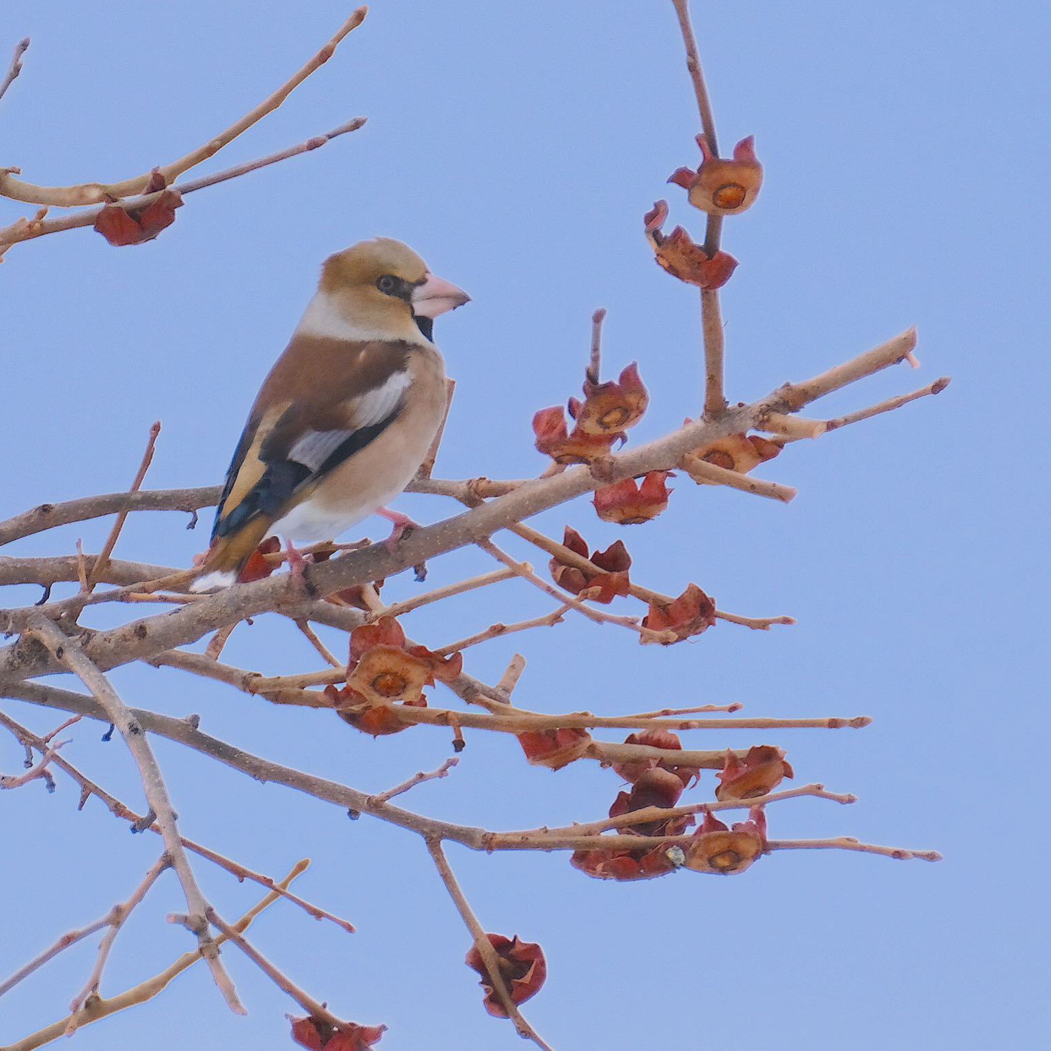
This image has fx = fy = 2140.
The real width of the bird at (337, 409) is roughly 7.1 centimetres.
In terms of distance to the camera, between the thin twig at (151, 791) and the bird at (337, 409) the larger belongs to the bird.
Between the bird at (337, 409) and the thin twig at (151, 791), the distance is 23.6 centimetres.
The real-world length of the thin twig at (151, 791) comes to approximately 14.0 centimetres.
